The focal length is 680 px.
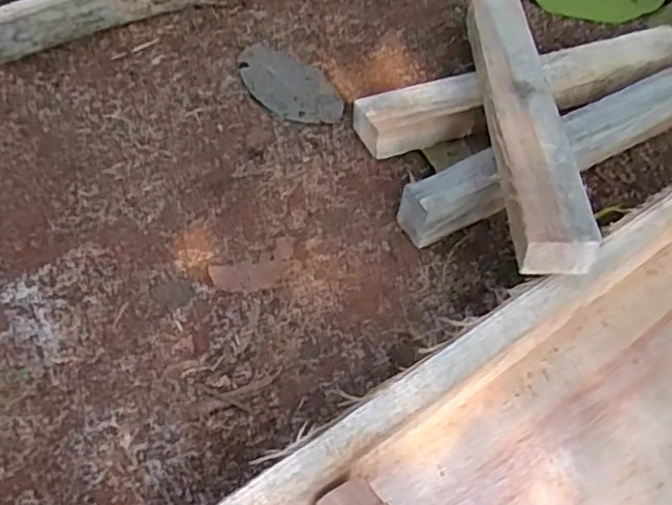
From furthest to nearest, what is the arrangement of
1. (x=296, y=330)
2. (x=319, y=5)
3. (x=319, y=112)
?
(x=319, y=5)
(x=319, y=112)
(x=296, y=330)

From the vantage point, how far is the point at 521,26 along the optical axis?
763 mm

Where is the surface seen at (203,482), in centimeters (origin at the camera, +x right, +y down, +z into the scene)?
(-10.3, 17.8, 52.4)

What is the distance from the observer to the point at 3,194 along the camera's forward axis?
0.681 meters

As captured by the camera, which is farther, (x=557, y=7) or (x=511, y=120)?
(x=557, y=7)

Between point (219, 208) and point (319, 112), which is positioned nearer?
point (219, 208)

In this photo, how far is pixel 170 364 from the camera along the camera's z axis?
585 mm

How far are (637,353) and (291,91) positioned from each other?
1.484ft

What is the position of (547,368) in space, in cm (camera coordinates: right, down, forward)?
(18.1, 10.0, 58.1)

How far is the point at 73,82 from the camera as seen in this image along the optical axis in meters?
0.782

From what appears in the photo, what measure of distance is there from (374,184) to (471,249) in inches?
4.85

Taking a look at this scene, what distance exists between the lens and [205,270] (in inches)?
25.15

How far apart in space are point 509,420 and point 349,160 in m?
0.315

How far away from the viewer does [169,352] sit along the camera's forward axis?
59.1 centimetres

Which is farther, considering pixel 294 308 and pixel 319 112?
pixel 319 112

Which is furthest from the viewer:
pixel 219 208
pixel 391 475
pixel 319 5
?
pixel 319 5

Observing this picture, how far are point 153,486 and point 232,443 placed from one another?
0.220ft

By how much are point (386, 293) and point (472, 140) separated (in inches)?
8.90

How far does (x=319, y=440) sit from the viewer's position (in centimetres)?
48.0

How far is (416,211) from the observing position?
63.5cm

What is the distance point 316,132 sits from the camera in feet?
2.451

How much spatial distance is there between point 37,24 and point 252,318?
1.426 feet

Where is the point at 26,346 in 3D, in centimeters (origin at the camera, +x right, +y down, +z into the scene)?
(-26.8, 8.1, 58.9)
